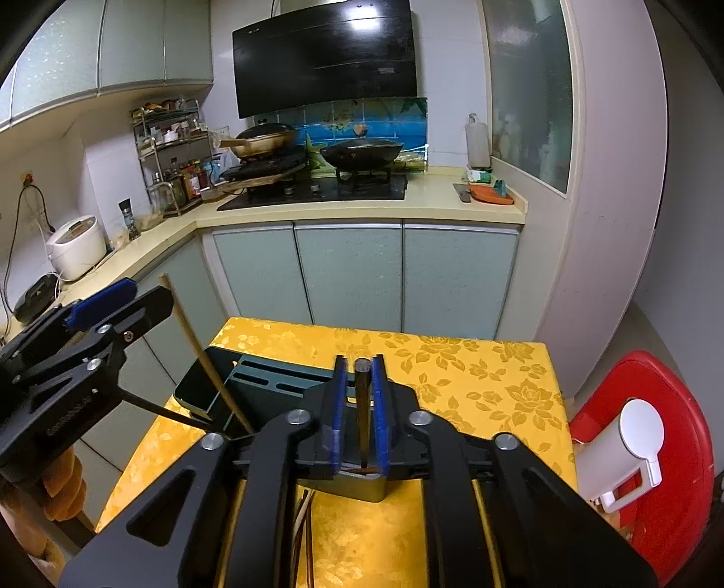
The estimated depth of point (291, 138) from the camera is 100.2 cm.
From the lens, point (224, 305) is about 120.9 cm away.
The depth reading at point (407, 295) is 99.0 cm.
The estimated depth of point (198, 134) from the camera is 110.2 cm.
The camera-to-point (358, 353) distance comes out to 47.8 cm.
